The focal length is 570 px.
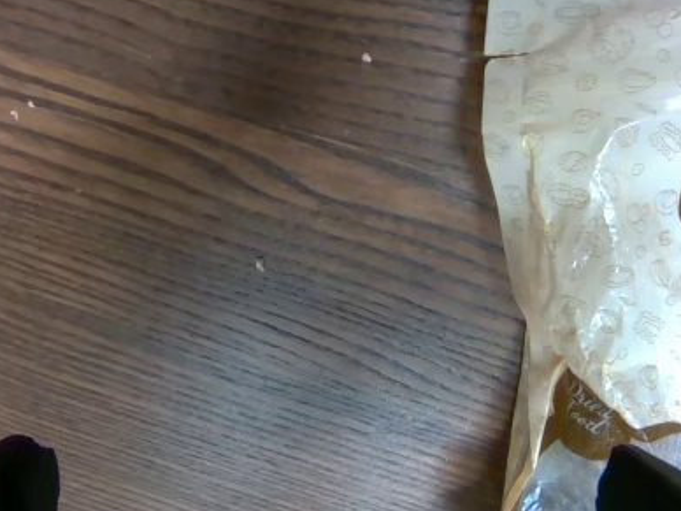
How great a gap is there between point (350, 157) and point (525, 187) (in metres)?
0.04

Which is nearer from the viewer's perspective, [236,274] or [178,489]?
[236,274]

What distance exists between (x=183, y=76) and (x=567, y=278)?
107 millimetres

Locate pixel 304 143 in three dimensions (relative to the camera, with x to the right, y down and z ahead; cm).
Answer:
(-1.0, -2.9, 15.0)

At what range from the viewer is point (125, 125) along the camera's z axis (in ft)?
0.50

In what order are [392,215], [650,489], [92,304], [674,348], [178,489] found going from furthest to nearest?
1. [178,489]
2. [92,304]
3. [392,215]
4. [674,348]
5. [650,489]

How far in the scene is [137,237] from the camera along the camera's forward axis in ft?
0.54

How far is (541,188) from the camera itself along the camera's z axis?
0.13 metres

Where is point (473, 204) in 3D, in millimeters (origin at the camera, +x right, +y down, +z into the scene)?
(34, -13, 150)

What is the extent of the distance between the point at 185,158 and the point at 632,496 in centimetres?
12.7

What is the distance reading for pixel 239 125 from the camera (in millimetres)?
150

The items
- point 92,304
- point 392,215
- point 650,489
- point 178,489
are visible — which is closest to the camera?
point 650,489

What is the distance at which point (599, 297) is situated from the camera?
127 millimetres

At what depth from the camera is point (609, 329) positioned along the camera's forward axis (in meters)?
0.13

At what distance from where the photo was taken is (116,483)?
199mm

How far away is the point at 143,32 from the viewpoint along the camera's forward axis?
0.14 metres

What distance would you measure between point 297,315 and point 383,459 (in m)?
0.06

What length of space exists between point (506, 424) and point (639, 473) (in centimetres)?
8.8

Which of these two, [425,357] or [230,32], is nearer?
[230,32]

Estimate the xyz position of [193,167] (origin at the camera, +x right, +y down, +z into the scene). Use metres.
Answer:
(-0.040, -0.024, 0.156)

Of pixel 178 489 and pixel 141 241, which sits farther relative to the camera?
pixel 178 489

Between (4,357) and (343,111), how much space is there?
139mm

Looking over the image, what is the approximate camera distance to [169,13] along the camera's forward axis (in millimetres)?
143
